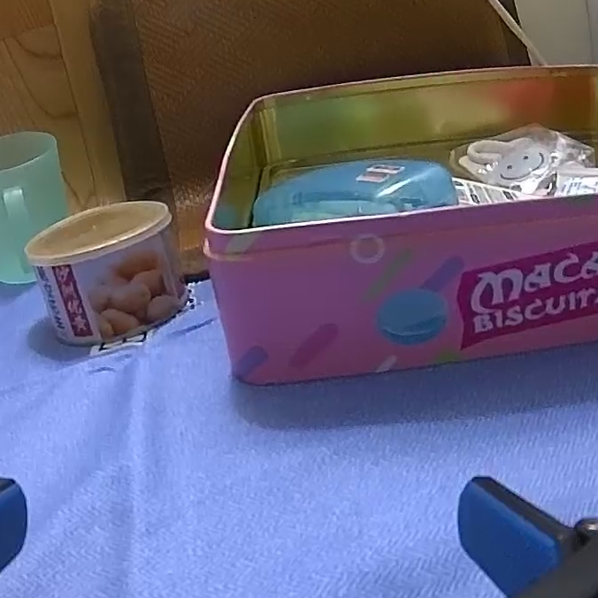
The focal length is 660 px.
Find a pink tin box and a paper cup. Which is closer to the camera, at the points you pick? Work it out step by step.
Pink tin box: at (396, 291), depth ≈ 25.4 cm
Paper cup: at (106, 267), depth ≈ 34.0 cm
Compare the depths: 25.4 < 34.0
Closer: pink tin box
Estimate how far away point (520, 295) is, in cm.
24.9
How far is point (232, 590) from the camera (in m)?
0.188
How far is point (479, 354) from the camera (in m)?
0.264
